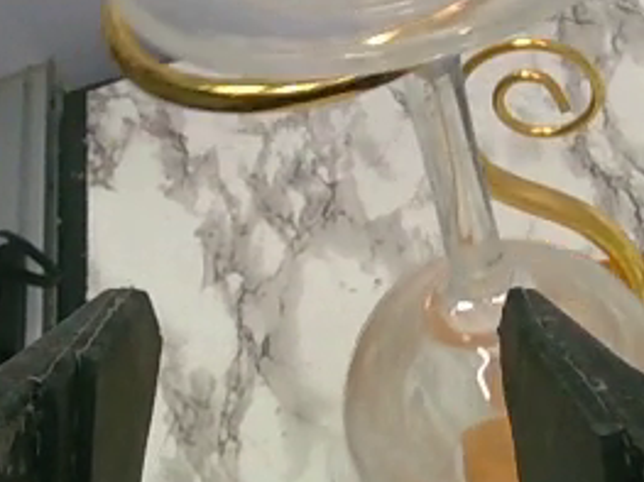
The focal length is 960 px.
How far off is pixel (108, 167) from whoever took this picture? roughly 652 millimeters
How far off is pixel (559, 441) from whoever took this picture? roughly 103 millimeters
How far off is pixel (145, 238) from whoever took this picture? roughly 597 millimeters
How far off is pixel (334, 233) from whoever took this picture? roughly 556 millimeters
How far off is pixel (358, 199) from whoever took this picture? roughly 569 millimeters
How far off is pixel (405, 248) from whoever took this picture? roughly 535 millimeters
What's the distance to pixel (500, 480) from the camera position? roughly 175 millimeters
